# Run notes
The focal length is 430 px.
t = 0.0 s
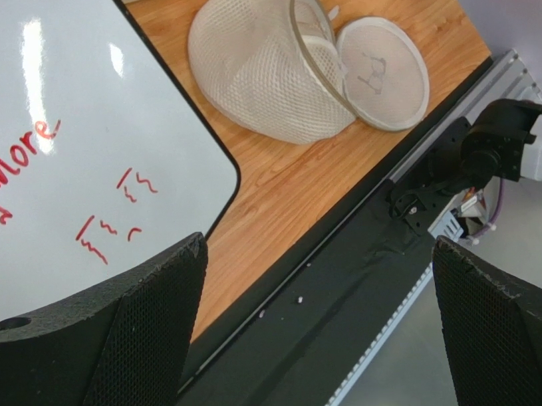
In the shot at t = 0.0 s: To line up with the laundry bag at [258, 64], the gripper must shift left.
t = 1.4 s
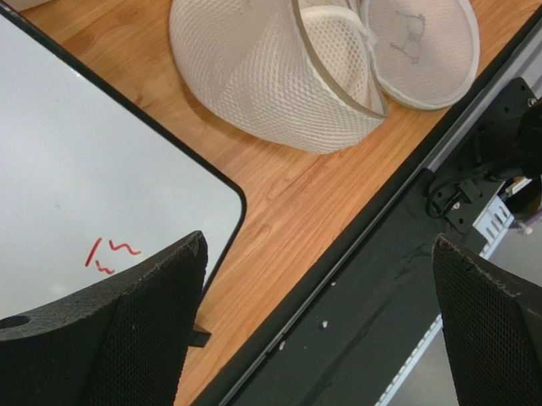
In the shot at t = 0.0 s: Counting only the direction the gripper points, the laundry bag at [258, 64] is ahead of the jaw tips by 0.261m.
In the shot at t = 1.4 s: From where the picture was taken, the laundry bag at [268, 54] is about 0.298m away.
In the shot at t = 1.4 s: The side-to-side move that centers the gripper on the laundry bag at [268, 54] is 0.037m to the left.
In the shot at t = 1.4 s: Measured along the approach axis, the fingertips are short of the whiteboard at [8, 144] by 0.065m.
